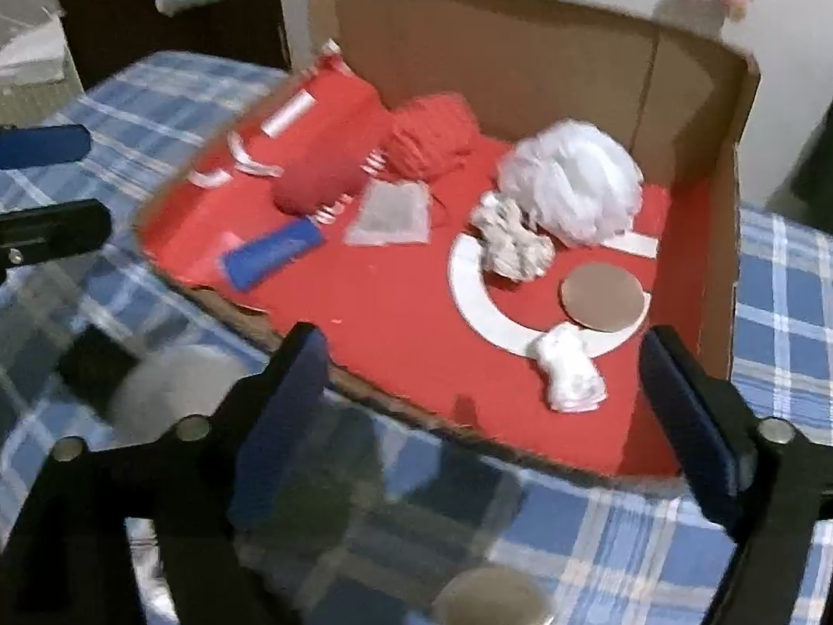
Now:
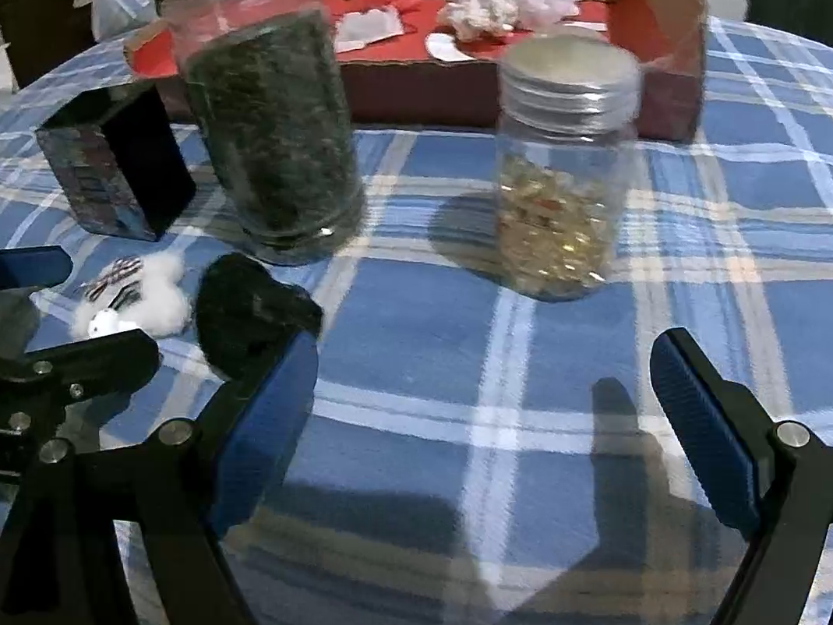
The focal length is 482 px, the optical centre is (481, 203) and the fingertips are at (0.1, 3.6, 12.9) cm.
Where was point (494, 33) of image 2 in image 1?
[521, 284]
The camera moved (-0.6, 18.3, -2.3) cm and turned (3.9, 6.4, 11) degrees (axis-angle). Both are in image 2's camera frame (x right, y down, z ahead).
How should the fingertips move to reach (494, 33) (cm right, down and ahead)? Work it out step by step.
Same point in image 1: (521, 284)
Lens distortion: small
Without the rotation = (521, 284) rotated by (-3.9, -6.4, -11) degrees = (486, 313)
Parallax in y = 313 - 33 = 280 px
Pixels from centre = 313 - 203 = 110 px
Depth = (focal length * move down - pixels from centre * move ahead) / parallax = (482 * 18.3 - 110 * (-2.3)) / 280 = (8820.6 - (-253)) / 280 = 9073.6 / 280 = 32.4 cm
Right of the camera ~ 0.9 cm
Down from the camera ~ -11.9 cm
From the fingertips = (right, down, depth) - fingertips = (0.9, -11.9, 32.4) - (0.1, 3.6, 12.9) = (0.8, -15.5, 19.5) cm
Between the fingers? no
